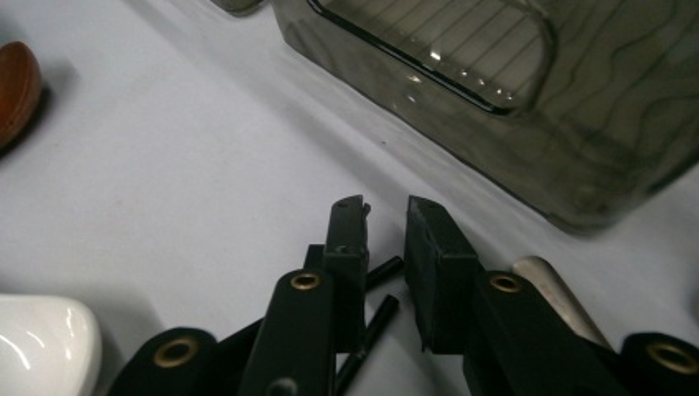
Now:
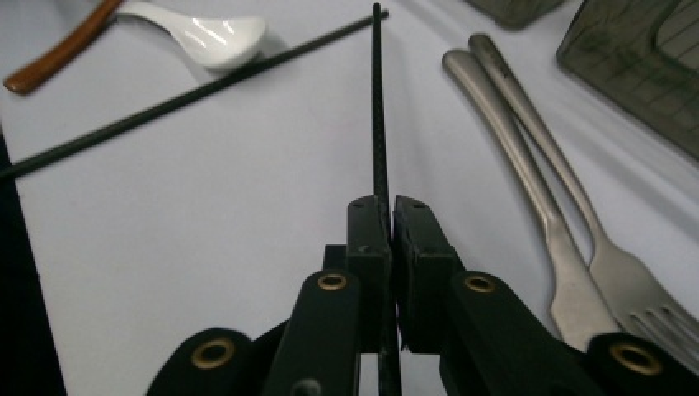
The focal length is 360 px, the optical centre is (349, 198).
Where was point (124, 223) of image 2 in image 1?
out of view
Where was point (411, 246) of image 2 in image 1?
on the gripper
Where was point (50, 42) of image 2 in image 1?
out of view
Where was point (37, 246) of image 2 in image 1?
out of view
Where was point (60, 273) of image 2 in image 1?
out of view
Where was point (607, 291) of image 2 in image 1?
out of view
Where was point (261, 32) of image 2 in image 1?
[93, 354]
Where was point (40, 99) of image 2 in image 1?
out of view
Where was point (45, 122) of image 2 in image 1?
out of view
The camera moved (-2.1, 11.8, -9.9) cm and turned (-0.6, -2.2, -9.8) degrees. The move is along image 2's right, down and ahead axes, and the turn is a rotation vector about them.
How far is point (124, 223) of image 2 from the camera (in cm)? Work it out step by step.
In image 1: out of view, so can't triangulate
Depth ≈ 17.1 cm
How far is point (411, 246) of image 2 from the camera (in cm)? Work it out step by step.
In image 1: it moves with the camera, so can't triangulate
Depth ≈ 7.7 cm
